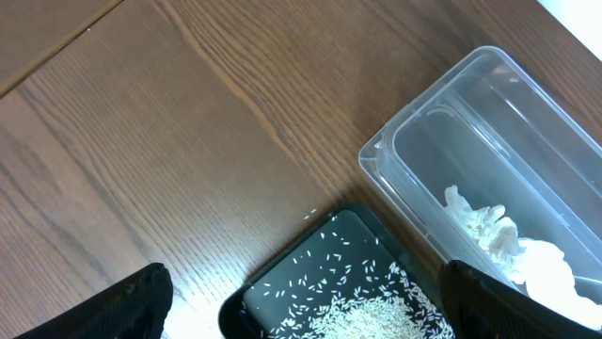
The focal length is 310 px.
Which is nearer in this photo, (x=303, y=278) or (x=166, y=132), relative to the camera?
(x=303, y=278)

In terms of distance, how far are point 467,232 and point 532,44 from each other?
249mm

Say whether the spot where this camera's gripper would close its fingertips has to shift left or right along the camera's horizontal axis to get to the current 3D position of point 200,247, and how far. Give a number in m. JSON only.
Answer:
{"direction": "left", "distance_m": 0.115}

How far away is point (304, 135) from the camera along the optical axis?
35.9 centimetres

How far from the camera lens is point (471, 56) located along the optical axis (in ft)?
1.202

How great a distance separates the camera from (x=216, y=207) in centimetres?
35.0

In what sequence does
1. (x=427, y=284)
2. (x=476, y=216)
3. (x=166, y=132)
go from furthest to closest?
(x=166, y=132), (x=427, y=284), (x=476, y=216)

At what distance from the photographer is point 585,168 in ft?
1.147

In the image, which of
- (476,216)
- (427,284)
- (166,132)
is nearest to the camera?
(476,216)

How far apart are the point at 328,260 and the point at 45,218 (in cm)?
33.0

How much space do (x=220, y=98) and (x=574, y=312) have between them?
44.0 centimetres

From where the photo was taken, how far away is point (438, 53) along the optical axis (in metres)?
0.369

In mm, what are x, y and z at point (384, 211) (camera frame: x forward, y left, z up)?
(347, -92, -46)

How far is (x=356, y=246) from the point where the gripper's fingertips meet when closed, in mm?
255

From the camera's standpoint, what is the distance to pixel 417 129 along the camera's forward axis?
35.8 centimetres

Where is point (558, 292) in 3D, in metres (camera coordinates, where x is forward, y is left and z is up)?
(0.298, -0.252, -0.120)

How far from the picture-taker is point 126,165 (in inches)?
14.04

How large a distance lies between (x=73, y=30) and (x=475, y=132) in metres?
0.506

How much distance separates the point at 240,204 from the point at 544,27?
0.426 meters

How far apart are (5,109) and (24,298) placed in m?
0.223

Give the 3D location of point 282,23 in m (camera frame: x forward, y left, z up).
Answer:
(0.376, 0.025, 0.182)

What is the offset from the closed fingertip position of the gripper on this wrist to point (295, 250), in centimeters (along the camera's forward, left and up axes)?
(24.3, 0.7, -5.5)

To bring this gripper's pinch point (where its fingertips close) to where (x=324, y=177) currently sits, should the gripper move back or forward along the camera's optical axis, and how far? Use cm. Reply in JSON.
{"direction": "forward", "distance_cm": 25.7}

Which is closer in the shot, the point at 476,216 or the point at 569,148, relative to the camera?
the point at 476,216

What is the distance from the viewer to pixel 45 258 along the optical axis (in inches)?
13.55

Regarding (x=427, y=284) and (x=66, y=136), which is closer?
(x=427, y=284)

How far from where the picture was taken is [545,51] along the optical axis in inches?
14.47
